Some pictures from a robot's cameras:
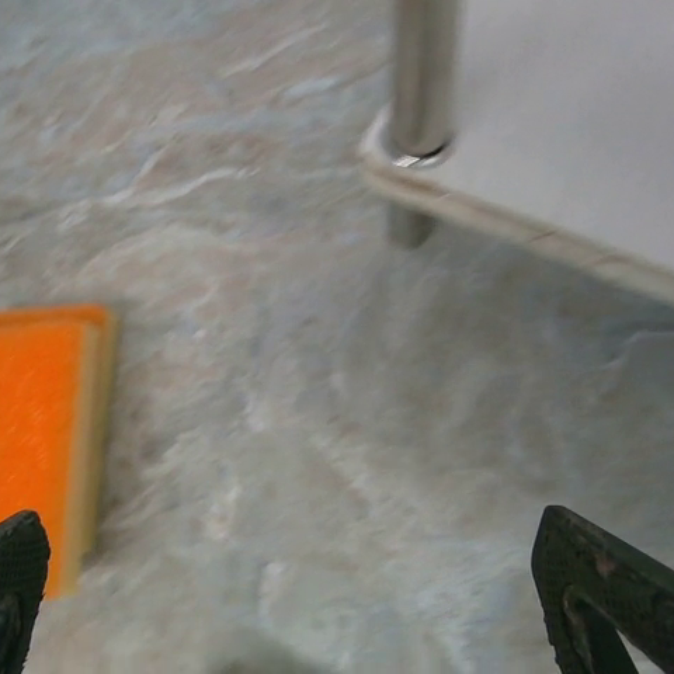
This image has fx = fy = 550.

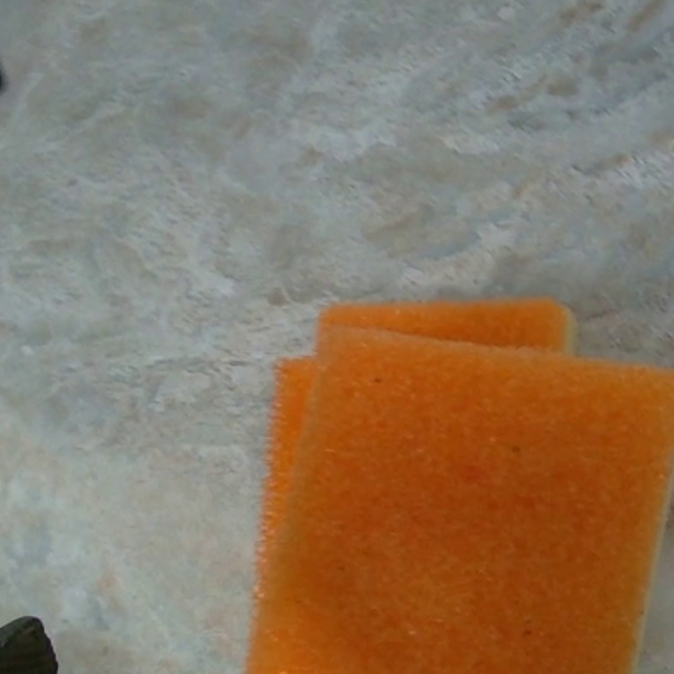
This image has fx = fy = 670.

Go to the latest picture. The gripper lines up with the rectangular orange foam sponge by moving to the right.
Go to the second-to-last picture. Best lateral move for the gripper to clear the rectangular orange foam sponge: right.
